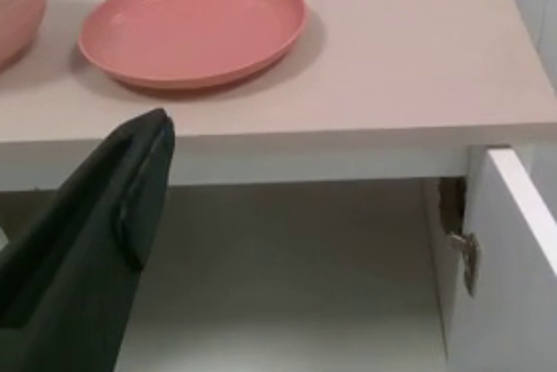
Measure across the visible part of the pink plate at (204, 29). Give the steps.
Actual size ≈ 16.8 cm
Endpoints: (83, 29), (302, 29)
Size in pixels = 302 − 83 = 219 px
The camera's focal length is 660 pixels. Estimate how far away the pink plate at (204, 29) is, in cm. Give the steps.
Distance = focal length × actual size ÷ size in pixels = 660 × 16.8 ÷ 219 = 50.6 cm
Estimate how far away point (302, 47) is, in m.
0.50
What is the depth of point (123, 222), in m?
0.10
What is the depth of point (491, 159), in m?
0.44
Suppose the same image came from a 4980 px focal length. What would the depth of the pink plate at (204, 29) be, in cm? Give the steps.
Distance = focal length × actual size ÷ size in pixels = 4980 × 16.8 ÷ 219 = 382.0 cm
